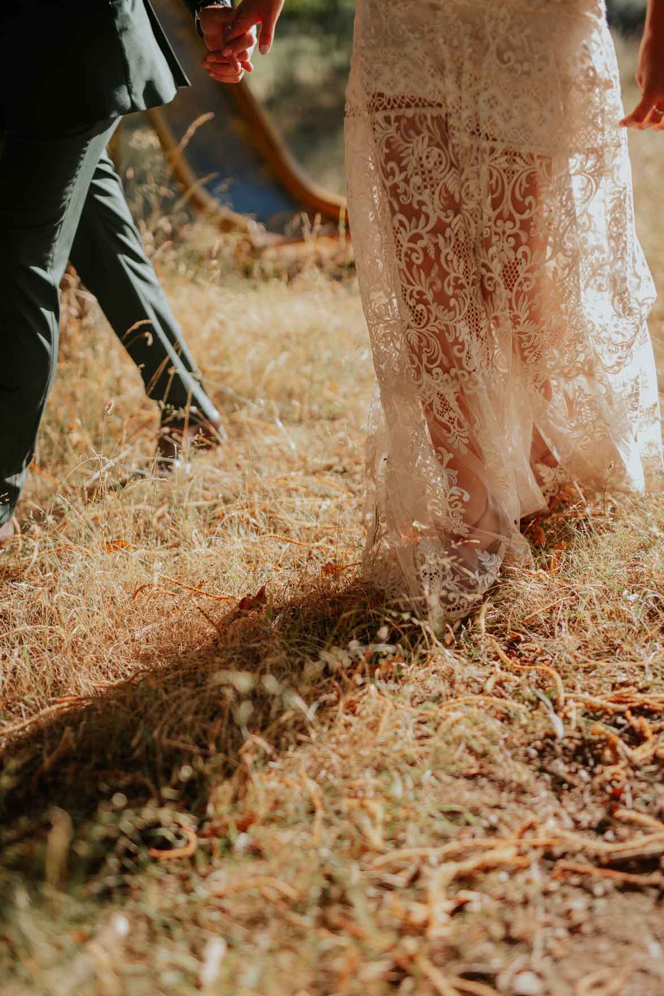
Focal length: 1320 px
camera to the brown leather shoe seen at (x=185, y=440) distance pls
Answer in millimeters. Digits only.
2753

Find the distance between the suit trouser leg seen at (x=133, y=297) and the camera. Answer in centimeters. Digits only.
274.3

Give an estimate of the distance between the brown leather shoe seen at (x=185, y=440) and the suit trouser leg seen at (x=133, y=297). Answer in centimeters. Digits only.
31.7

